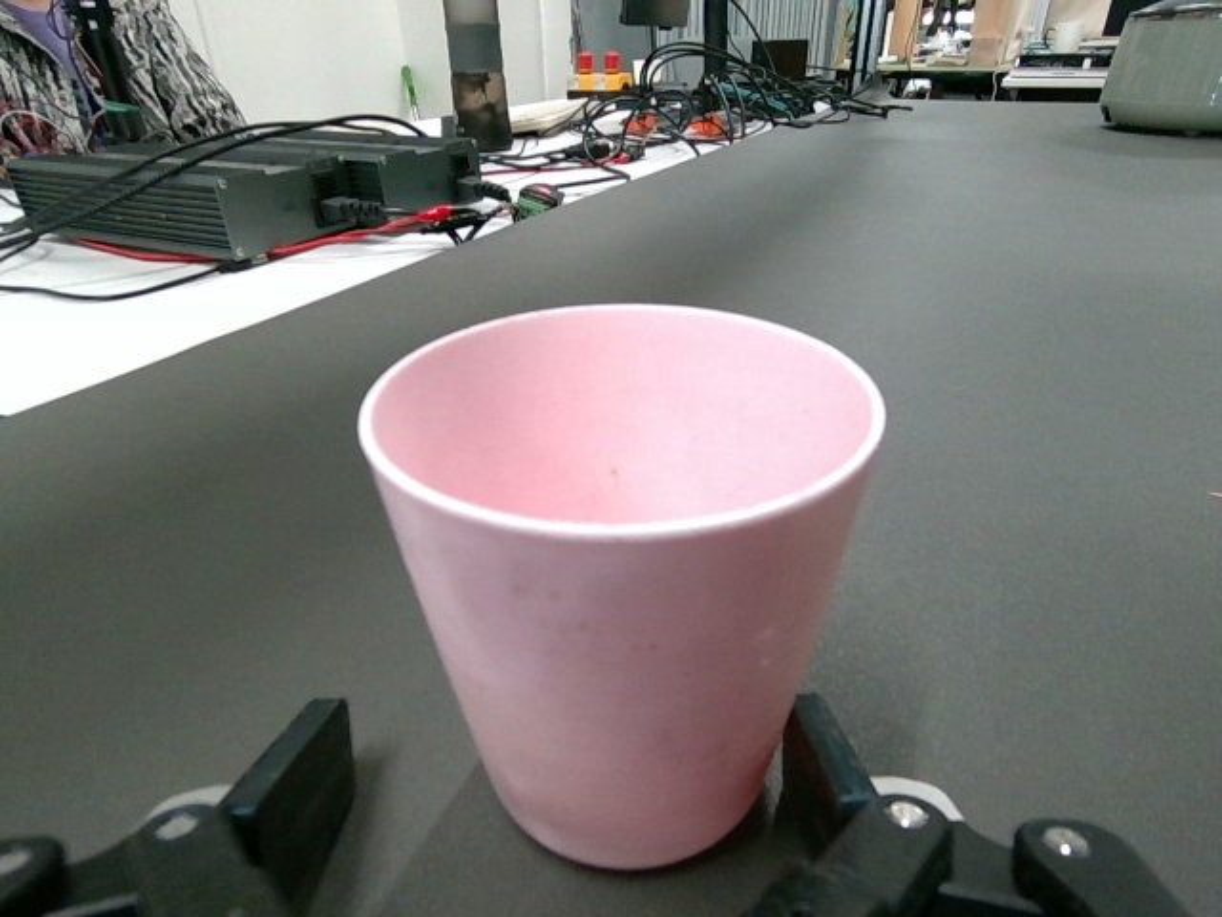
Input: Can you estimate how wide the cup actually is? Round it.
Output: 6 cm
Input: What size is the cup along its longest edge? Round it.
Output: 10 cm
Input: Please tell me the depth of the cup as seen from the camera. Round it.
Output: 8 cm
